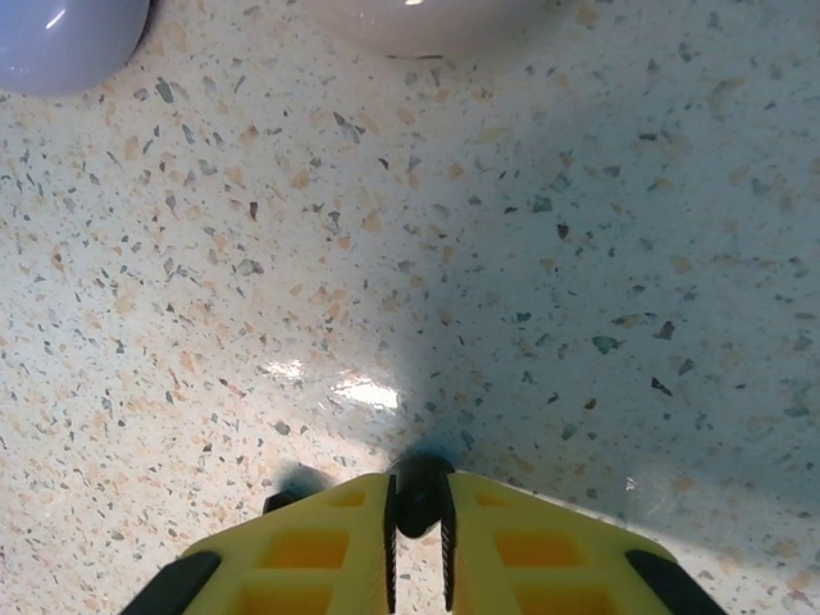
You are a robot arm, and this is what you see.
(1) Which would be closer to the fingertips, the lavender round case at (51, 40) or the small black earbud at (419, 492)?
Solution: The answer is the small black earbud.
